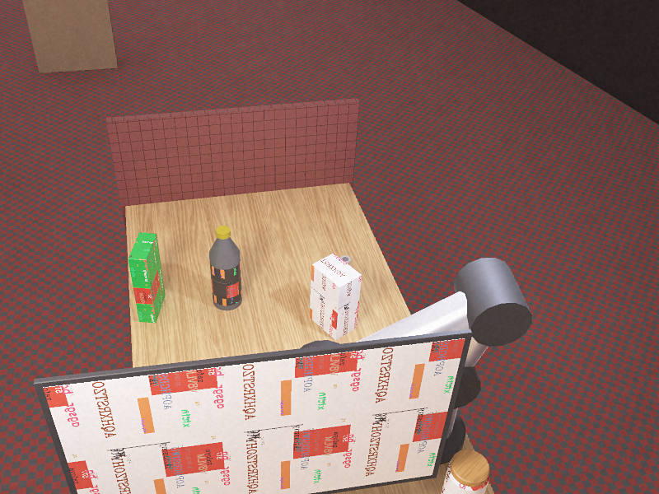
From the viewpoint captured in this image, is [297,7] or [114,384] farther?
[297,7]

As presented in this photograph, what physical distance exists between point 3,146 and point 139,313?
2.405m

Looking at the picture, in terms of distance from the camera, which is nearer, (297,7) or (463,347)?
(463,347)

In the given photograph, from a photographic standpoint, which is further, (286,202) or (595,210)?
(595,210)

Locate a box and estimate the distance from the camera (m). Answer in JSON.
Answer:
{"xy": [147, 277], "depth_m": 1.449}

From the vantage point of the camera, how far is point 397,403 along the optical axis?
3.295ft

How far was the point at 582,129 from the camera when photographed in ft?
12.758

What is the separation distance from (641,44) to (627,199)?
3.621 feet

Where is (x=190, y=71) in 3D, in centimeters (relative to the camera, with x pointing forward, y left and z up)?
(422.0, 82.7, 104.8)

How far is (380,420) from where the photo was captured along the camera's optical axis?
102.3 centimetres

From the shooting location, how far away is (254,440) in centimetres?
99.7

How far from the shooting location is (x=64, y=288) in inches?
107.97

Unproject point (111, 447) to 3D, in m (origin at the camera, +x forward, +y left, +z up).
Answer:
(0.945, 0.291, -0.268)

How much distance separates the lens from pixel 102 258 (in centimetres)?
288.6

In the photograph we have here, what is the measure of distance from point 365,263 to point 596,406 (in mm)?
1191

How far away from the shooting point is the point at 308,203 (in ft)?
6.229

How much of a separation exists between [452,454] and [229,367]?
22.51 inches

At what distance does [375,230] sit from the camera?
3.110 metres
